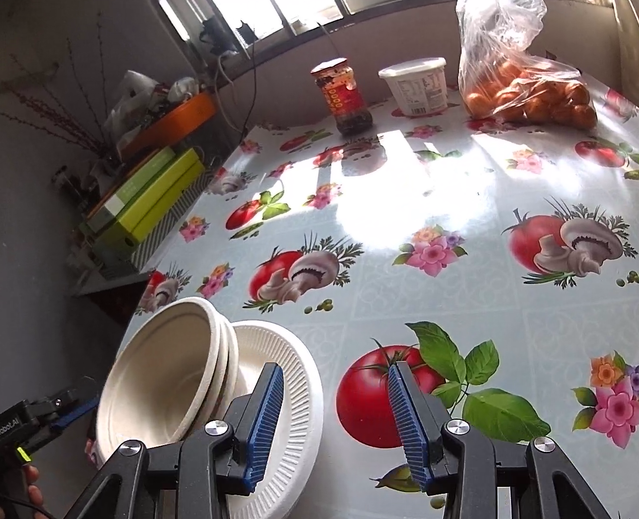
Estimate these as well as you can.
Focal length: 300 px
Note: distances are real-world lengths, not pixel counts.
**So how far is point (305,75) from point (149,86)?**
436 mm

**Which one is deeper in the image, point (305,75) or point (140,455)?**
point (305,75)

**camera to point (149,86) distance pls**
635 mm

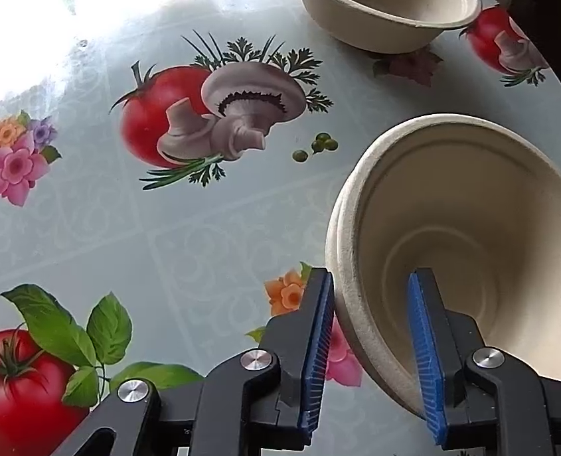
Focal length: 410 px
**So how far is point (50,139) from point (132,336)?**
111 mm

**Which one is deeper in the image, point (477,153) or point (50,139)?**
point (50,139)

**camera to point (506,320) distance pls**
168 mm

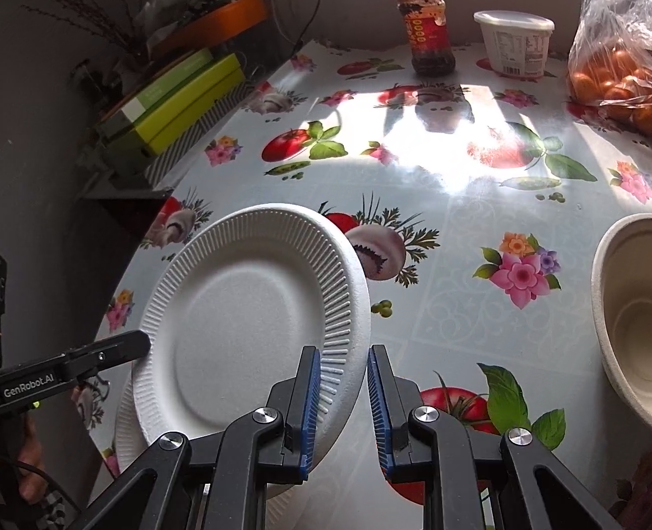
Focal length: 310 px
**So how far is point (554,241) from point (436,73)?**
323 mm

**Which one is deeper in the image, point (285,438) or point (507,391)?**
point (507,391)

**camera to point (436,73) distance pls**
363 mm

